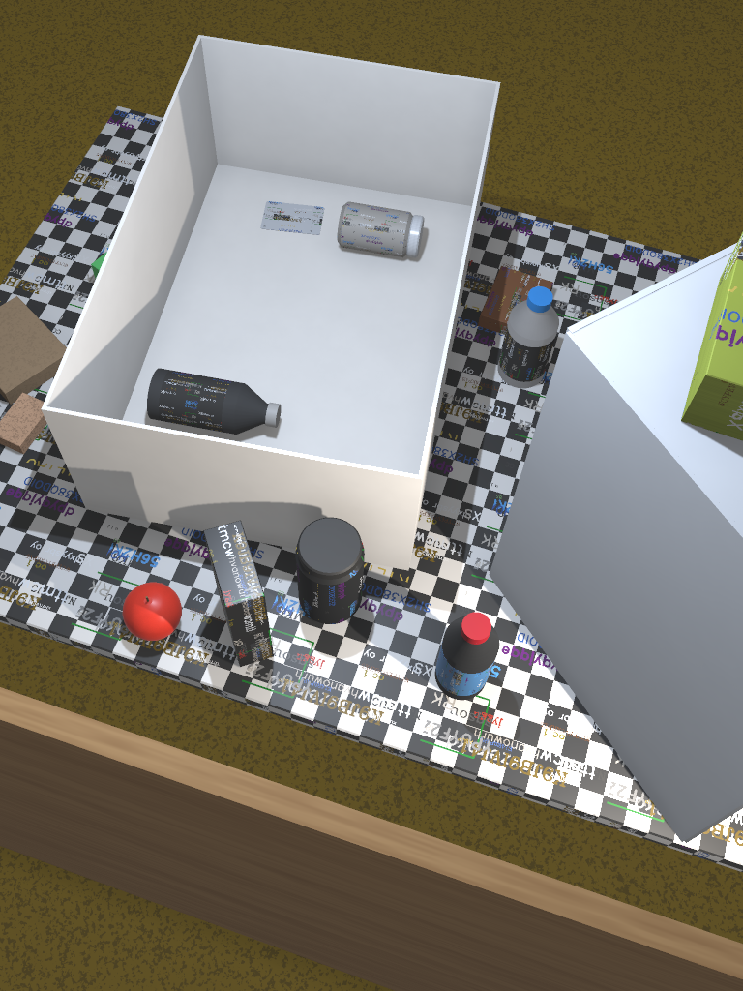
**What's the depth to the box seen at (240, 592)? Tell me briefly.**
Roughly 1.019 meters.

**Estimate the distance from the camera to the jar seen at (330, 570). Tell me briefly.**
About 1.074 meters from the camera.

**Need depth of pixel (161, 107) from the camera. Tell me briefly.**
It's roughly 2.523 meters from the lens.

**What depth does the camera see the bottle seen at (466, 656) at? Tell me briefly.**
1.055 meters.

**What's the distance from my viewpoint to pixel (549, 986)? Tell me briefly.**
The depth is 0.946 meters.

